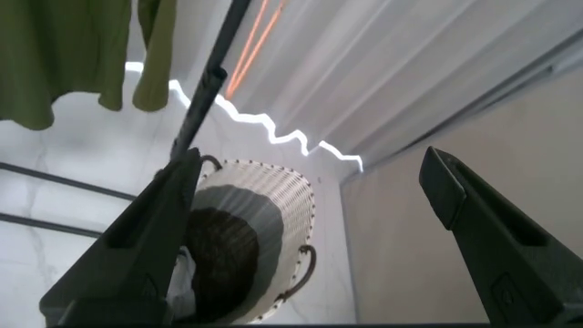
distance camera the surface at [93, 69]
I'd estimate 62.2 cm.
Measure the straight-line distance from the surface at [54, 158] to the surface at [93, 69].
I'd say 49.1 cm.
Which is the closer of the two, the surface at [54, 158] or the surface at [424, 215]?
That would be the surface at [54, 158].
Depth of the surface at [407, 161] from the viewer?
Close to 130.2 cm.
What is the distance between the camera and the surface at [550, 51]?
That's 104.8 cm.
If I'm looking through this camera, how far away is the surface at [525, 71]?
Roughly 111.4 cm from the viewpoint.
